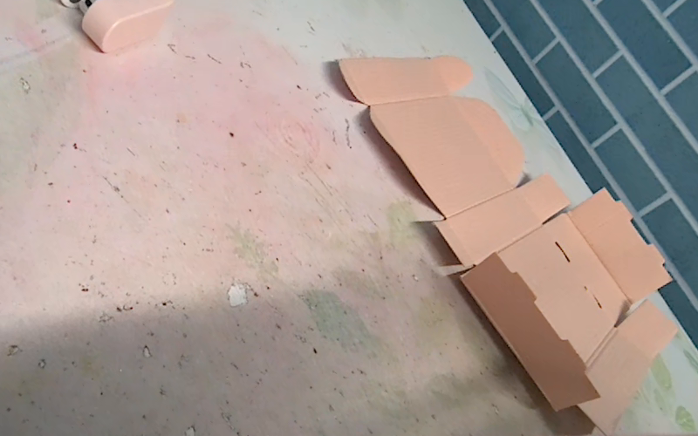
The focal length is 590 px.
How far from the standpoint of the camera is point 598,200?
23.86 inches

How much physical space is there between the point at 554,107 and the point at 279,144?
0.546 m

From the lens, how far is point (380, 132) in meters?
0.453

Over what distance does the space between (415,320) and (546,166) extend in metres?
0.366

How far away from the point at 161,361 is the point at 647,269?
0.499m

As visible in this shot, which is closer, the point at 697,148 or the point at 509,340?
the point at 509,340

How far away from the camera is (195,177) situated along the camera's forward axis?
30.9 centimetres

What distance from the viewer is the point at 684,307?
73.7 cm

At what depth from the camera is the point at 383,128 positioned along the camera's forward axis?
0.471 meters

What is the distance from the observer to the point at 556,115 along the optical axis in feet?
2.713

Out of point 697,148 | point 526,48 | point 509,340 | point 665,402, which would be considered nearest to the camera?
point 509,340

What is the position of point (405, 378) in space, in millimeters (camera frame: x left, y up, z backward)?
(-29, -86, -331)

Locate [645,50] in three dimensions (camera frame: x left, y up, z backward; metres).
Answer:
(-0.323, 0.169, -0.766)

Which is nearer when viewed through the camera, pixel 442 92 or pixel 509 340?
pixel 509 340

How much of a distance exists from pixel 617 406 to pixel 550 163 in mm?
299

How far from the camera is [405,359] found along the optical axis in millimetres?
340

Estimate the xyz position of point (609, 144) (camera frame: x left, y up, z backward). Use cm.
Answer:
(-30.2, 7.4, -79.0)

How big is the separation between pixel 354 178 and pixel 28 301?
0.805 ft

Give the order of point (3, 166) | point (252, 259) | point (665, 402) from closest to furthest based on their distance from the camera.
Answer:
point (3, 166), point (252, 259), point (665, 402)

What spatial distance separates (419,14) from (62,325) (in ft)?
1.844

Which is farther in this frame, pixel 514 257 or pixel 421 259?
pixel 514 257

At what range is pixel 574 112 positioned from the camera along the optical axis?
0.814 meters

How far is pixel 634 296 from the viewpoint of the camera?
0.597 meters
